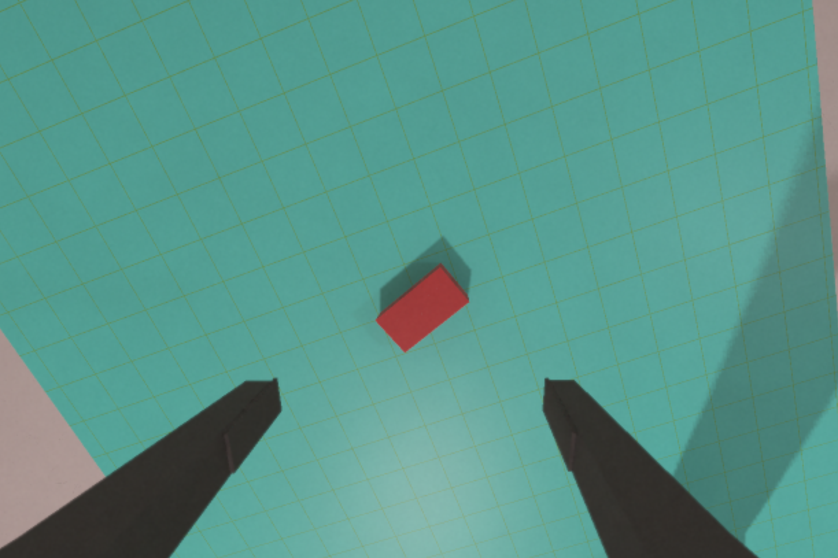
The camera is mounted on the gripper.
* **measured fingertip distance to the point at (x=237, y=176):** 0.191 meters.
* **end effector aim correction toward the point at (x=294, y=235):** Left by 0.081 meters, up by 0.027 meters.
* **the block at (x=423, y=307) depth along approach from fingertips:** 0.127 meters.
